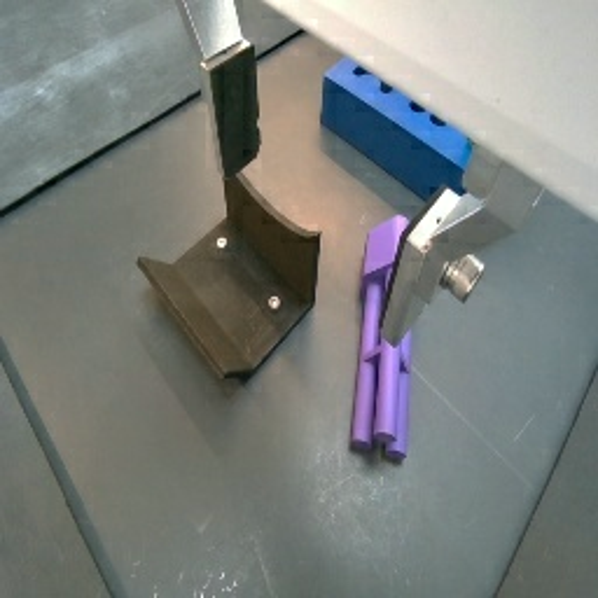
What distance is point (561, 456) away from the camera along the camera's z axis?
276mm

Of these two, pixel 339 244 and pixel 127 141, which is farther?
pixel 127 141

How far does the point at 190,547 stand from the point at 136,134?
368 millimetres

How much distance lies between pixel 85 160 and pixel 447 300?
1.359ft

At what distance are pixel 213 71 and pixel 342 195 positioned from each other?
0.272m

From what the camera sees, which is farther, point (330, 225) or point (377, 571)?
point (330, 225)

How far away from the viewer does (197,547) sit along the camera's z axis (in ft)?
0.826

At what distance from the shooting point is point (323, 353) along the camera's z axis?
1.054ft

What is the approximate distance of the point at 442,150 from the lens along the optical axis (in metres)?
0.369

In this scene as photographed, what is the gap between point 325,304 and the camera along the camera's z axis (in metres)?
0.344

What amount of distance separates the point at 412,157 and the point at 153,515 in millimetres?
353

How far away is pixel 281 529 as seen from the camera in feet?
0.847

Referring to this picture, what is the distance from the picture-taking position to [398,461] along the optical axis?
281 mm

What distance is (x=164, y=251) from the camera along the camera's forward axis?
1.211 ft

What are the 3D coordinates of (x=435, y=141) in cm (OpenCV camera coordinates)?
(14.9, -12.3, 37.6)

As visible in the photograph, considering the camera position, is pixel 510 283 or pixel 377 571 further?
pixel 510 283

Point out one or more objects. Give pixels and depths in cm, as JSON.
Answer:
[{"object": "fixture", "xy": [234, 293], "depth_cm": 33.9}, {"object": "board", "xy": [395, 129], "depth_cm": 39.2}]

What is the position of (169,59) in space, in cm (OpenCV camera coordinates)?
(-15.8, -23.0, 46.4)
